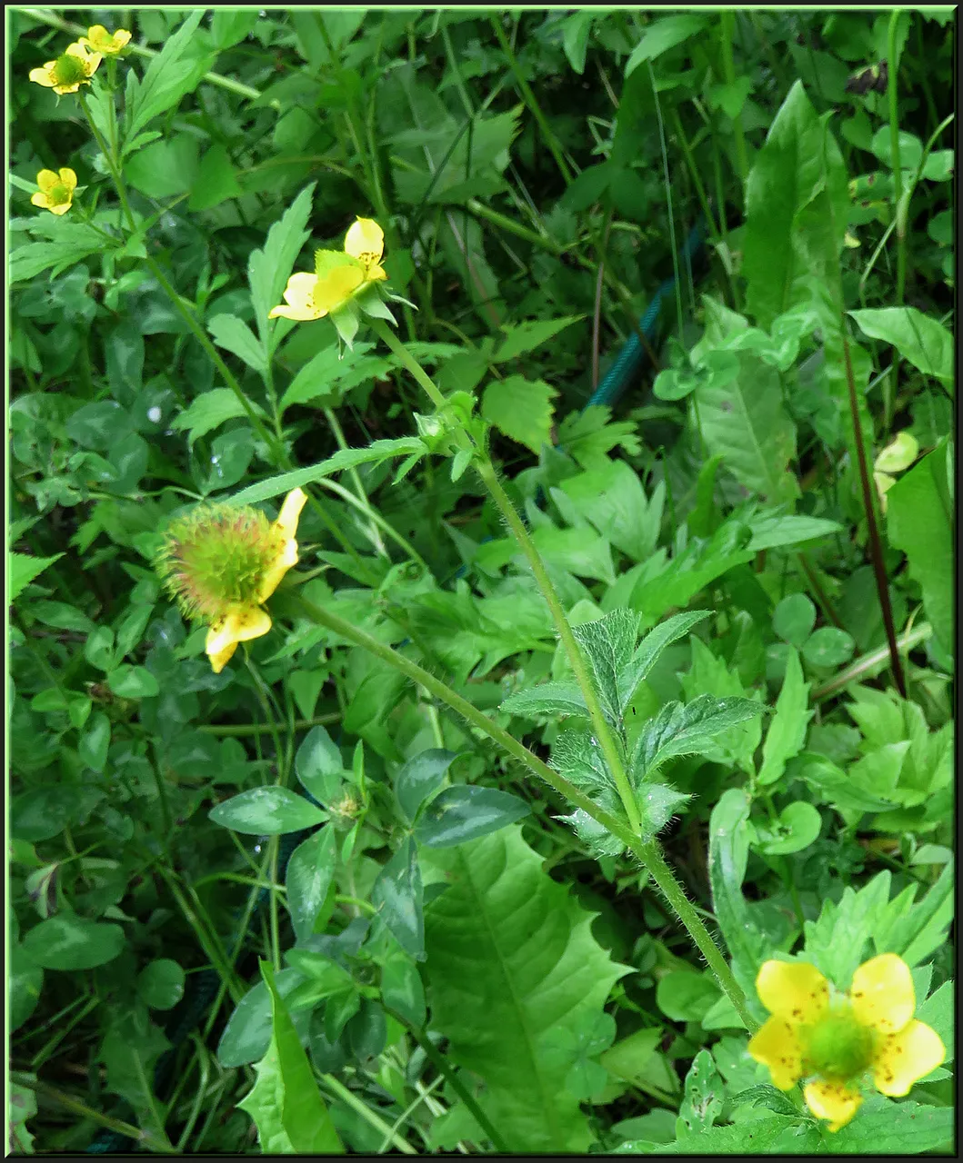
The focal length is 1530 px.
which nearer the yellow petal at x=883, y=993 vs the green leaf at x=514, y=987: The yellow petal.
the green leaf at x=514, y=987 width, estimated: 3 cm.
